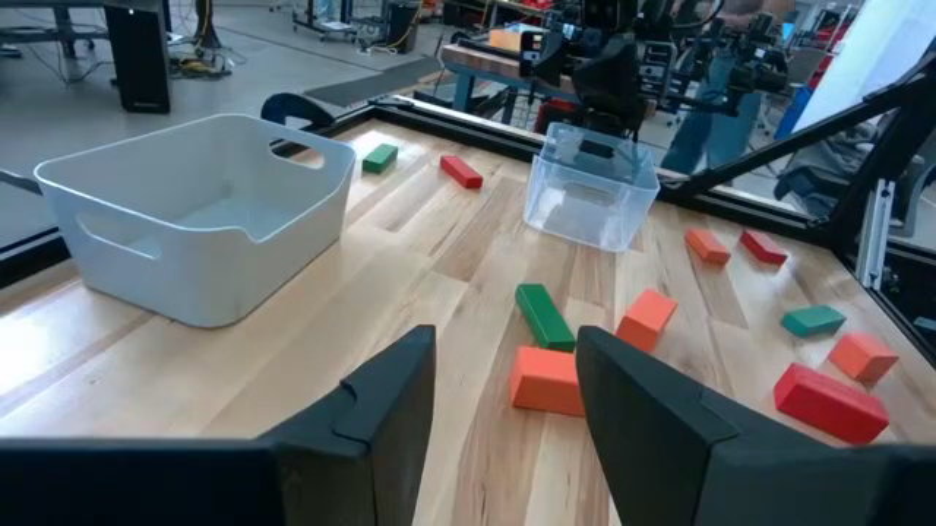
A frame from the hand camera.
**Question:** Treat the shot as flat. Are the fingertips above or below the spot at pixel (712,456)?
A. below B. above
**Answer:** B

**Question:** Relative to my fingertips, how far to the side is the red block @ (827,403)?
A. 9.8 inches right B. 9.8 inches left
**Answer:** A

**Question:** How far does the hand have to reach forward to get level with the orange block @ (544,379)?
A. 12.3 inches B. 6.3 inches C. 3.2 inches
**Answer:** B

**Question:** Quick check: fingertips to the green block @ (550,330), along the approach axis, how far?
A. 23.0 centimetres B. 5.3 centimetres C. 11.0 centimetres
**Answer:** A

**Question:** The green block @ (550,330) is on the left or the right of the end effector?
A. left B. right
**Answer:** B

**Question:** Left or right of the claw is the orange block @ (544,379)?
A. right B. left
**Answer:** A

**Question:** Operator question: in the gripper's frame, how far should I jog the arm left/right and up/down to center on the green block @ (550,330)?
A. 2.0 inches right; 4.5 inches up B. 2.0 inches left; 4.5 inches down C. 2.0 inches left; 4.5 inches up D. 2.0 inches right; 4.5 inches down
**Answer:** D

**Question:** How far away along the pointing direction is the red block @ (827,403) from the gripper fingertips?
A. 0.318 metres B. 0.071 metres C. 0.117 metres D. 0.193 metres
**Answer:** D

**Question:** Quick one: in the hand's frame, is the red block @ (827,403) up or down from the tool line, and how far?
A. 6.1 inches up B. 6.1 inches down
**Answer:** B

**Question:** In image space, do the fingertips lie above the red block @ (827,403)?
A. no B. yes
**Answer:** B

